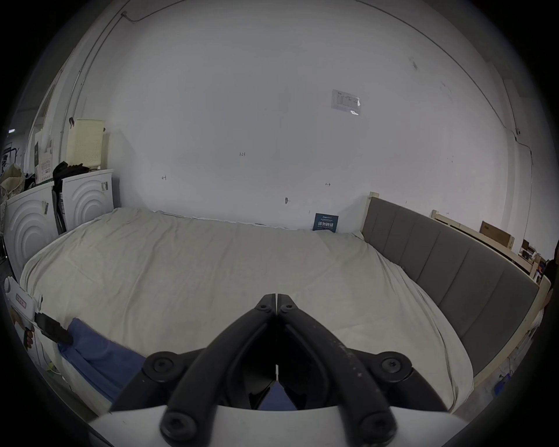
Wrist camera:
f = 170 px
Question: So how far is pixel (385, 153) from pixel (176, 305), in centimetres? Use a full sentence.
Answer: The distance from pixel (385, 153) to pixel (176, 305) is 147.4 centimetres.

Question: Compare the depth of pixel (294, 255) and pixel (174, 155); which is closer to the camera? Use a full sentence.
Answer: Between pixel (294, 255) and pixel (174, 155), the one that comes first in depth is pixel (294, 255).

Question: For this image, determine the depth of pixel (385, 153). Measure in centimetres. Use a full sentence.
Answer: Seen from the camera, pixel (385, 153) lies at a depth of 101.2 centimetres.

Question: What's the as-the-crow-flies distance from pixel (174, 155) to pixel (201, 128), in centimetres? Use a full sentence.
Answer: Measured point to point, pixel (174, 155) and pixel (201, 128) are 28.9 centimetres apart.

